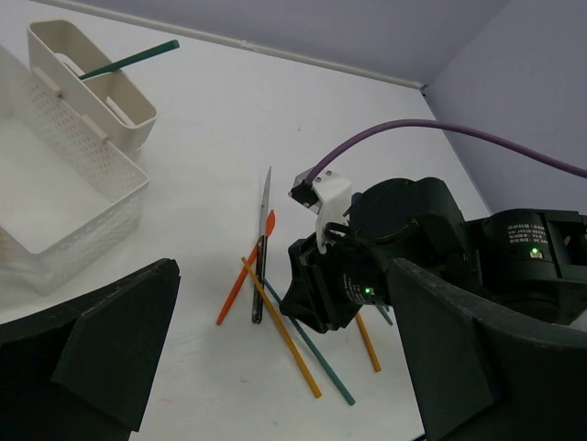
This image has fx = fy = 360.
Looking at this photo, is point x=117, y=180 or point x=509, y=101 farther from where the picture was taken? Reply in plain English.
Point x=509, y=101, it's more distant.
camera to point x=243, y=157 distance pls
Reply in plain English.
Roughly 54.7 cm.
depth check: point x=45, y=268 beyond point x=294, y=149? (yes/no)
No.
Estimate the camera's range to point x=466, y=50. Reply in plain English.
It's about 90.0 cm away.
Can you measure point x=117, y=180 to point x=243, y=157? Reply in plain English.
About 21.1 cm.
